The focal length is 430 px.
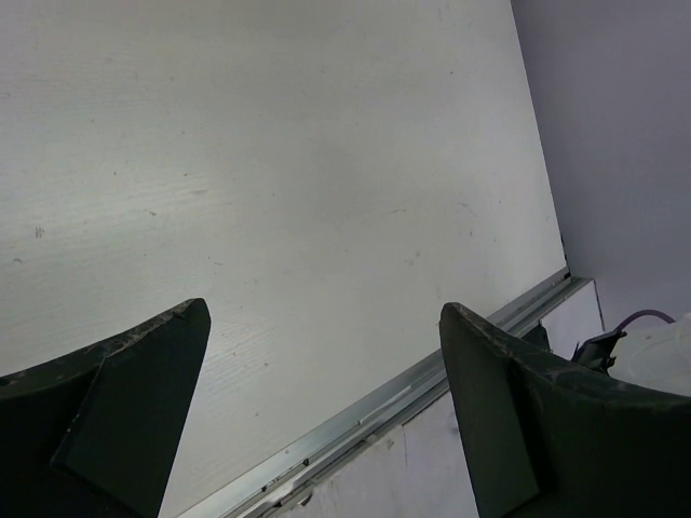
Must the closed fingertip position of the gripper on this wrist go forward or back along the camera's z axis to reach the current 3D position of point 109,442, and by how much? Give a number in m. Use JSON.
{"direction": "back", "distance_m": 0.062}

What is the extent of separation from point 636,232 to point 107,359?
2.432 ft

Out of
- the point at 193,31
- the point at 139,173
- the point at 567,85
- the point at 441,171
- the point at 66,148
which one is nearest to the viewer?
the point at 66,148

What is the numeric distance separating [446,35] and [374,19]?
0.123 metres

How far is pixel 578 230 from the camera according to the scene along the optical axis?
2.266 feet

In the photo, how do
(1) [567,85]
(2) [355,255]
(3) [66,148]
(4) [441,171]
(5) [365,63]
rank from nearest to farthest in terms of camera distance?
(3) [66,148] < (2) [355,255] < (5) [365,63] < (4) [441,171] < (1) [567,85]

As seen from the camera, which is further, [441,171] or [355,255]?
[441,171]

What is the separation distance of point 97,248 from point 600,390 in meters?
0.277

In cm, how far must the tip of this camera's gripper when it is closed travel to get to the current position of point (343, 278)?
23.6

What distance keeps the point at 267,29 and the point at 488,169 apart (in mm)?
324

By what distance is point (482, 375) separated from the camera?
107 millimetres

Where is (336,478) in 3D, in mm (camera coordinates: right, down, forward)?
(-1, 184, 360)

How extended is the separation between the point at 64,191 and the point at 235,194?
0.113 meters

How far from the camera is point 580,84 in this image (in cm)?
62.3

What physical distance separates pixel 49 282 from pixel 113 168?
0.267ft

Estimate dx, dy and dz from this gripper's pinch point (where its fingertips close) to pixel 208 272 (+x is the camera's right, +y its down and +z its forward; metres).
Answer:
(-0.088, -0.010, 0.159)

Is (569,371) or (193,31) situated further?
(193,31)

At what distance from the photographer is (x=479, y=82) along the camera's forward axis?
0.545 meters

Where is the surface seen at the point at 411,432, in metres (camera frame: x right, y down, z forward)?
(0.074, 0.168, 0.419)

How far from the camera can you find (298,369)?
349mm

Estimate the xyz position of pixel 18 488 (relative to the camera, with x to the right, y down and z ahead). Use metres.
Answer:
(-0.050, 0.036, 0.066)

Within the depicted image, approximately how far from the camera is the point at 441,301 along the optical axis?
0.466 meters

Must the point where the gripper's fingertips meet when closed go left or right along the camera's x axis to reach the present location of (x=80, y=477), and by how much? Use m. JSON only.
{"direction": "left", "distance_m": 0.042}

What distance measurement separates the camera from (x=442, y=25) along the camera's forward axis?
50.4 centimetres

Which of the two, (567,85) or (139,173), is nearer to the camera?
(139,173)

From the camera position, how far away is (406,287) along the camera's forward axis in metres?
0.435

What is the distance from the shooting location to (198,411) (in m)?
0.296
